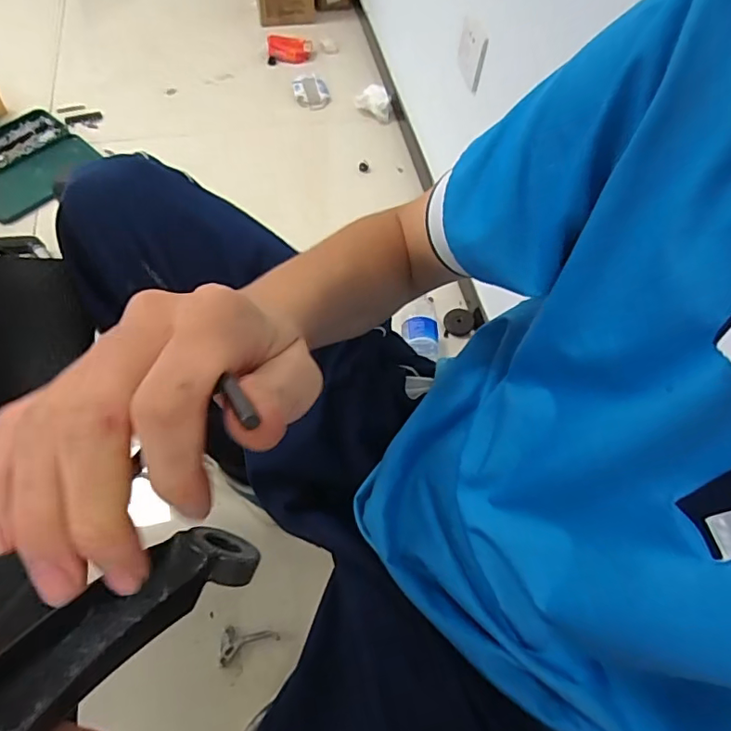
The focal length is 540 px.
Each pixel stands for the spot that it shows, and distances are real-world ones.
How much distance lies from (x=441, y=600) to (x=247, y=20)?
1.669 m

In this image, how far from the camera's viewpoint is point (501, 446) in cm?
38.3

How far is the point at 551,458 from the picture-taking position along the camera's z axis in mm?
328

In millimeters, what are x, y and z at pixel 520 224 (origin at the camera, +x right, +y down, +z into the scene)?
(89, -81, 306)

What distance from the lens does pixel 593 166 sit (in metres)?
0.262

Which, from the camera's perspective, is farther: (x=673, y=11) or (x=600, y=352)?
(x=600, y=352)

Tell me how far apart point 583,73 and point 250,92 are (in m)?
1.233

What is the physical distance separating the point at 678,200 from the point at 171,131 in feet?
4.192

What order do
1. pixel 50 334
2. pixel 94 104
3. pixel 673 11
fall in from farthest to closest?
pixel 94 104, pixel 50 334, pixel 673 11

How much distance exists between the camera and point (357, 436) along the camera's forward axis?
1.487ft

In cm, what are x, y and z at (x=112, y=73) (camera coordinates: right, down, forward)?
(-58.9, -68.0, 124.8)

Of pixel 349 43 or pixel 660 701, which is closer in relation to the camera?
pixel 660 701

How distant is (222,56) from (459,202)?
1.292m

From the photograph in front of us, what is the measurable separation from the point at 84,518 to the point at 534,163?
0.273m

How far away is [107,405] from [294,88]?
1.284m

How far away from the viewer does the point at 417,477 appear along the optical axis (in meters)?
0.417

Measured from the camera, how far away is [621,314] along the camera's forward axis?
0.883ft

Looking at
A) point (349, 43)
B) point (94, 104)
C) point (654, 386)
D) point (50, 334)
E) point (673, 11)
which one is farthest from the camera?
point (349, 43)

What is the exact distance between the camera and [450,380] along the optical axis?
0.463 meters

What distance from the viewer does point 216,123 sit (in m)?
1.253

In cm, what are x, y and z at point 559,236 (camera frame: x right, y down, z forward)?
(10.6, -7.1, 29.3)

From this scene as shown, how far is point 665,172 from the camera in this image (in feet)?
0.777

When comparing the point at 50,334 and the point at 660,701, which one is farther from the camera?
the point at 50,334
